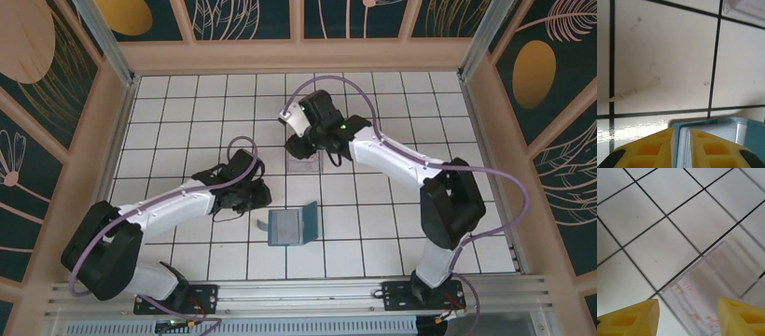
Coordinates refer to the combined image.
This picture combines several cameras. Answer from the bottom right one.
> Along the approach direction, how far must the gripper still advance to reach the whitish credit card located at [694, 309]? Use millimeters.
91 millimeters
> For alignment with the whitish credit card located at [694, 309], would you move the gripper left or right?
right
